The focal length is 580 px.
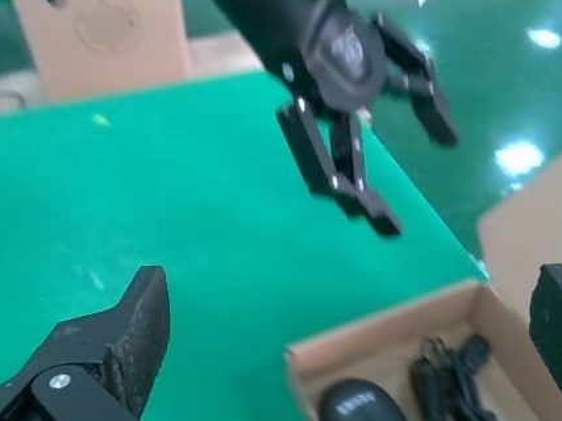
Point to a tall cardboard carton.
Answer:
(105, 7)

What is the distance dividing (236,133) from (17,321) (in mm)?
379

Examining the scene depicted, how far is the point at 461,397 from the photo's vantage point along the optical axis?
42.9 cm

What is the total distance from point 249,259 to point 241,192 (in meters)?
0.114

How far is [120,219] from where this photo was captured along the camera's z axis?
2.183ft

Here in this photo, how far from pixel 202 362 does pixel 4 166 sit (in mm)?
380

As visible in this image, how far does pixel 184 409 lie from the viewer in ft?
1.604

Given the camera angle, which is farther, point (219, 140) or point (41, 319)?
point (219, 140)

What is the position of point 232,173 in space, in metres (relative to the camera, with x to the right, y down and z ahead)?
(-0.061, -0.046, 0.740)

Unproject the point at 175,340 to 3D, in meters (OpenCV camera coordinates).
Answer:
(-0.099, 0.123, 0.543)

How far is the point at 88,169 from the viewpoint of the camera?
73.0 centimetres

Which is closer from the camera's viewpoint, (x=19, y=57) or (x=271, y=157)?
(x=271, y=157)

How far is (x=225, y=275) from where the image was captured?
60.8 cm

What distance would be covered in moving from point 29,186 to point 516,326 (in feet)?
1.837

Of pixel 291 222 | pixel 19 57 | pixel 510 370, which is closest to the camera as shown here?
pixel 510 370

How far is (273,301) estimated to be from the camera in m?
0.584

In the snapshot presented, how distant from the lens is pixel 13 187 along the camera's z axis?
69.6 centimetres

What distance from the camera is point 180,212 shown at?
67.8 cm
